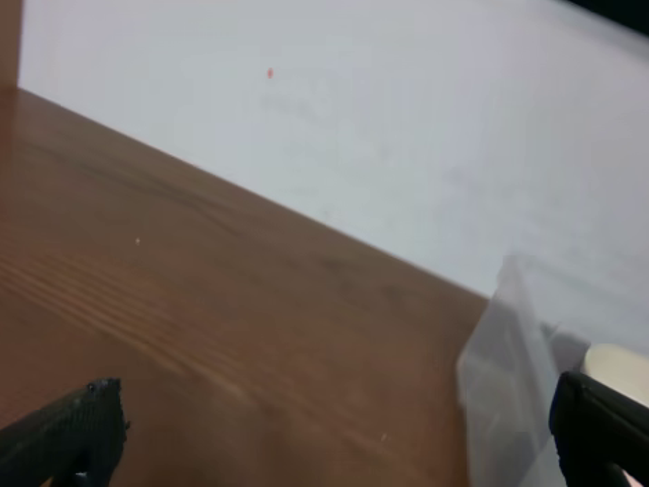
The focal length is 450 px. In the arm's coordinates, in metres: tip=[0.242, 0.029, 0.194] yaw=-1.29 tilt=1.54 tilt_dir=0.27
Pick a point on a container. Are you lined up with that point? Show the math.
Container: pixel (551, 315)
Where the gripper would land if lowered straight down: below the picture
Gap right in the picture ≈ 0.297 m
Gap up in the picture ≈ 0.310 m
Picture right, in the arm's axes = (cos(yaw), sin(yaw)) = (cos(-1.29), sin(-1.29)) = (0.277, -0.961)
Picture up, in the arm's axes = (-sin(yaw), cos(yaw)) = (0.961, 0.277)
Move = gap right · picture right + gap up · picture up = 0.297 · (0.277, -0.961) + 0.310 · (0.961, 0.277) = (0.380, -0.200) m
Goal = tip + move = (0.242, 0.029) + (0.380, -0.200) = (0.622, -0.171) m
Length of the move = √(0.380² + (-0.200)²) = 0.429 m
Lined up (within 0.02 m)? 0.429 ≥ 0.02, so no
